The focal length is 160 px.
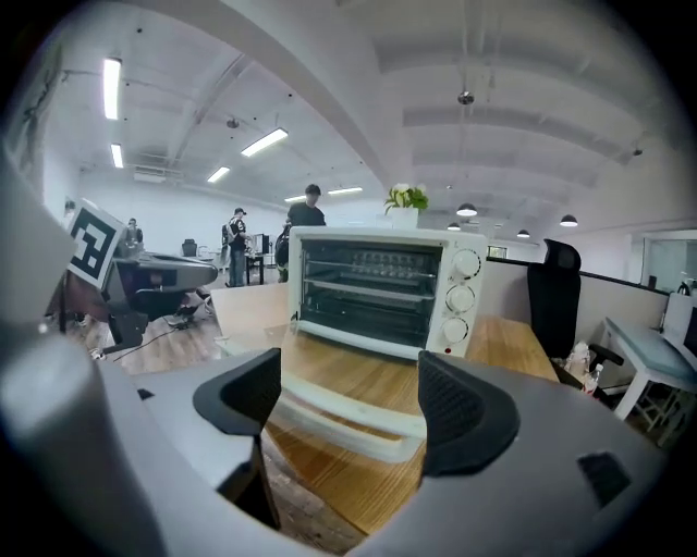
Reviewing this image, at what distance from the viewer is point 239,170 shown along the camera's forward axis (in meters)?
4.137

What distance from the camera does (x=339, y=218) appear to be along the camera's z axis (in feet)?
19.479

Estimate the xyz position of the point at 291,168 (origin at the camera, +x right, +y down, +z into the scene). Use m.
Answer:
(-1.872, -3.399, 4.526)

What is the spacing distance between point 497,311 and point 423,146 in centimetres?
398.6

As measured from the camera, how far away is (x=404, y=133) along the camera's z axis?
269.8 centimetres

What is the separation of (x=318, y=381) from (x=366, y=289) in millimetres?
203

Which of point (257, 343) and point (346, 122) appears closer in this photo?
point (257, 343)

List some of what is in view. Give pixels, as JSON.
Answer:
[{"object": "handle", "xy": [339, 418]}]

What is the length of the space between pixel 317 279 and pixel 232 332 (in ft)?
0.895

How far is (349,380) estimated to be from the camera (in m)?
0.271

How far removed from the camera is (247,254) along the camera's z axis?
11.329 feet

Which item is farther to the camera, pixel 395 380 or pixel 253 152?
pixel 253 152

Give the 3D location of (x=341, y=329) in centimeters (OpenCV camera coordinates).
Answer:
(-2.2, 13.1, 38.9)

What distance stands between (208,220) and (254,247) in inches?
113.60

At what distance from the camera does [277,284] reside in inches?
36.20

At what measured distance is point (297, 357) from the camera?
321mm

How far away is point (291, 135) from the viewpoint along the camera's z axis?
9.774 ft

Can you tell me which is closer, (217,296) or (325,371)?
(325,371)
